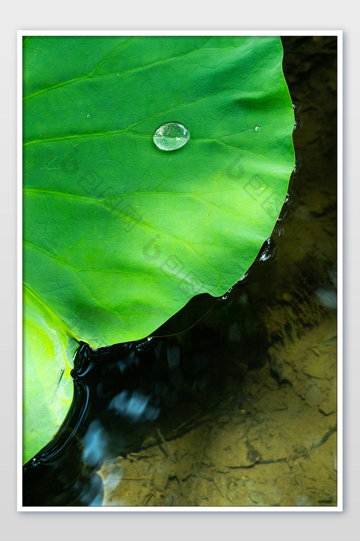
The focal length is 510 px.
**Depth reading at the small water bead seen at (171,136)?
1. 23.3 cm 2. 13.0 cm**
1. 23.3 cm

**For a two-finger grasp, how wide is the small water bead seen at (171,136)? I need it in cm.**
1.7 cm

